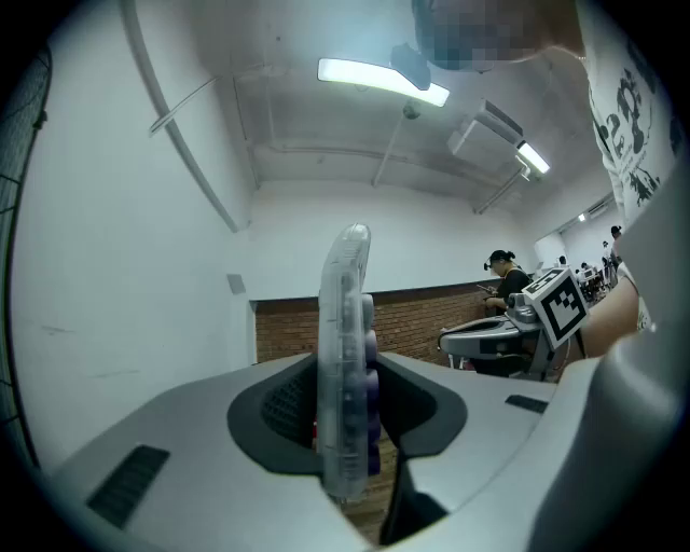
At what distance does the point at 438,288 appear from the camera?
7.712 feet

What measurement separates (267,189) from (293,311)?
6.232 ft

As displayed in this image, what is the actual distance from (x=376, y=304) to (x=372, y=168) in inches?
83.22

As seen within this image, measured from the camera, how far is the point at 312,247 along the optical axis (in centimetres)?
205.3

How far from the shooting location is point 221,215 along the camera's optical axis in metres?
1.395

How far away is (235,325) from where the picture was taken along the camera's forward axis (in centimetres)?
154.2

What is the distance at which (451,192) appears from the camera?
9.330 feet

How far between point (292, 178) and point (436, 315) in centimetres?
307.3

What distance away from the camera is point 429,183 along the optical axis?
8.720ft

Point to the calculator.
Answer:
(347, 356)

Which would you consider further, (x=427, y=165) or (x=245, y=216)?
(x=427, y=165)

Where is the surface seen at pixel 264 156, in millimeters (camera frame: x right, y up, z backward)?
(-1157, 1695, -1902)

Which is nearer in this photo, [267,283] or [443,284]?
[267,283]

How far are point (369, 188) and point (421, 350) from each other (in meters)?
2.657

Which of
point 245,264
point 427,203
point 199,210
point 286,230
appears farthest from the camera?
point 427,203

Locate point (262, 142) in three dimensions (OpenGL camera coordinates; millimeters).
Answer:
(-1133, 1808, -1729)

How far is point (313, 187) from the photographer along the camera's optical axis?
7.785ft

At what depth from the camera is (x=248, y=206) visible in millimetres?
1978
